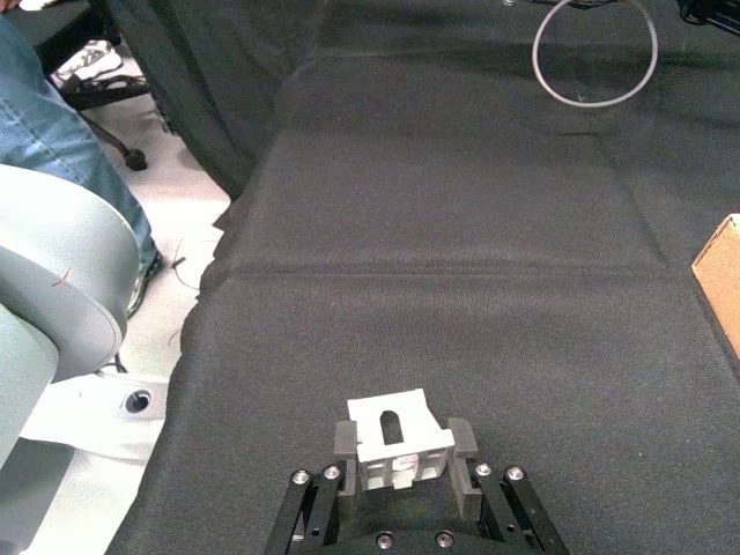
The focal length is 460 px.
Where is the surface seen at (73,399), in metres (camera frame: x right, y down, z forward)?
(-0.466, 0.191, 0.712)

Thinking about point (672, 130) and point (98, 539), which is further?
point (98, 539)

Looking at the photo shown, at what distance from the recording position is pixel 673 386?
0.213 meters

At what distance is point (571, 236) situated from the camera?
10.82 inches

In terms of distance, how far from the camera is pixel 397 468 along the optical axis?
151 mm

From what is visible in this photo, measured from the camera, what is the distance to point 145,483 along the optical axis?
203 mm

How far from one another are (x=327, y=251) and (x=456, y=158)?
0.398 ft

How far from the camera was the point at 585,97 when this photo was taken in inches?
14.33

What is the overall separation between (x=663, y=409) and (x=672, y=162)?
19.2cm

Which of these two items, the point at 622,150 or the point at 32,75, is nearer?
the point at 622,150

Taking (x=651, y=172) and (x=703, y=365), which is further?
(x=651, y=172)

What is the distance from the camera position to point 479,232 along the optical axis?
280mm

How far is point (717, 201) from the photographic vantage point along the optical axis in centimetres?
28.7

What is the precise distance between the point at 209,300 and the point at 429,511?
0.163 meters

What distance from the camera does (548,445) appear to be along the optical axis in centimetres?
19.9

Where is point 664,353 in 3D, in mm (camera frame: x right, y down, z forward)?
(146, 37, 224)

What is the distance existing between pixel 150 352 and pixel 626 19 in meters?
1.059
